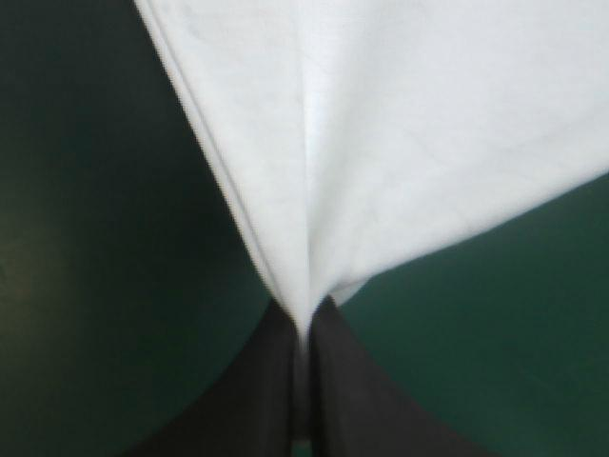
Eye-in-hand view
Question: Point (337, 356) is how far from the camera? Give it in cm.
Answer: 8.6cm

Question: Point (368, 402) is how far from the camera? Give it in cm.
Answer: 7.2cm

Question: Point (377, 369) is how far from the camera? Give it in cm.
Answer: 8.2cm

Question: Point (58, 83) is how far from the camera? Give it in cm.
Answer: 18.5cm

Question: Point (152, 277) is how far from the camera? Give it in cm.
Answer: 19.9cm

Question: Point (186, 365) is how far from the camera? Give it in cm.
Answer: 20.6cm

